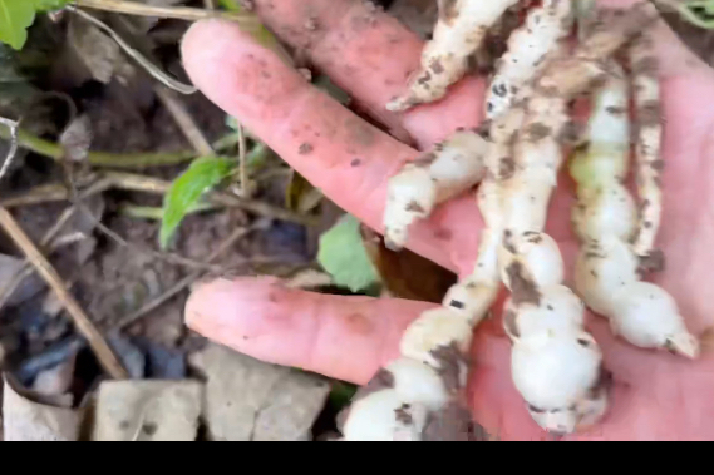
gripper opening for the segmented root @ (618, 231)	1.0 centimeters
far object the segmented root @ (618, 231) vs the thin branch @ (60, 293)	the thin branch
the segmented root @ (618, 231) estimated length	5.3 centimeters
